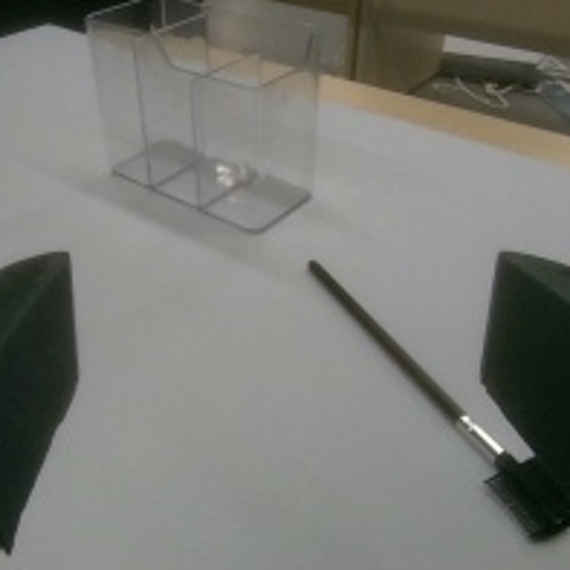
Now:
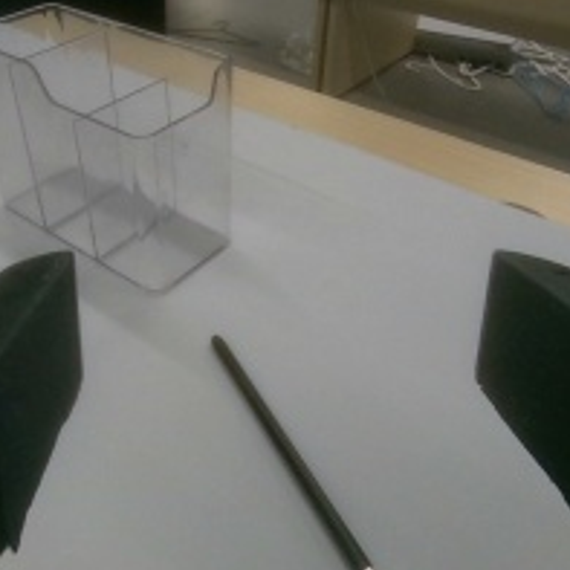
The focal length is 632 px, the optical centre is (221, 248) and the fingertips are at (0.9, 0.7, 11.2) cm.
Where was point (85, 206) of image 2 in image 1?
[185, 168]
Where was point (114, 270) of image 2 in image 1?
[215, 216]
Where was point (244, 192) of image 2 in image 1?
[321, 156]
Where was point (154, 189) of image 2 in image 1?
[248, 149]
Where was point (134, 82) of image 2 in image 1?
[229, 58]
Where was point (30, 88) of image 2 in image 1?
[152, 56]
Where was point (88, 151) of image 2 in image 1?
[201, 108]
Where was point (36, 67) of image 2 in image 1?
[158, 39]
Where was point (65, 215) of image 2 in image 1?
[167, 175]
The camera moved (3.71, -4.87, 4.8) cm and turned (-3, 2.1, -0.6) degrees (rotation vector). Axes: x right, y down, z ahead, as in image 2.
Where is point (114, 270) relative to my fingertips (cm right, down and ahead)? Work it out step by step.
Same point in image 1: (215, 216)
Lens distortion: small
Without the rotation = (215, 216) rotated by (3, -2.1, 0.6) degrees = (192, 182)
Shift in y = 182 - 270 = -88 px
Pixels from centre = 182 - 248 = -66 px
Depth = (focal length * move down - pixels from centre * move ahead) / shift = (632 * (-4.87) - (-66) * 4.8) / (-88) = (-3077.84 - (-316.8)) / (-88) = -2761.04 / (-88) = 31.4 cm
Right of the camera = (x - centre x) * depth / focal length = (114 - 221) * 31.4 / 632 = -5.3 cm
Down from the camera = (y - centre y) * depth / focal length = (270 - 248) * 31.4 / 632 = 1.1 cm
From the fingertips = (right, down, depth) - fingertips = (-5.3, 1.1, 31.4) - (0.9, 0.7, 11.2) = (-6.2, 0.4, 20.2) cm
Between the fingers? no
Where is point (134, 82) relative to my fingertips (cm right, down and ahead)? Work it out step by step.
Same point in image 1: (229, 58)
Lens distortion: small
Without the rotation = (229, 58) rotated by (3, -2.1, 0.6) degrees = (208, 21)
Shift in x = 208 - 134 = 74 px
Pixels from centre = 208 - 221 = -13 px
Depth = (focal length * move right - pixels from centre * move ahead) / shift = (632 * 3.71 - (-13) * 4.8) / 74 = (2344.72 - (-62.4)) / 74 = 2407.12 / 74 = 32.5 cm
Right of the camera = (x - centre x) * depth / focal length = (134 - 221) * 32.5 / 632 = -4.5 cm
Down from the camera = (y - centre y) * depth / focal length = (82 - 248) * 32.5 / 632 = -8.5 cm
From the fingertips = (right, down, depth) - fingertips = (-4.5, -8.5, 32.5) - (0.9, 0.7, 11.2) = (-5.4, -9.2, 21.3) cm
Between the fingers? no
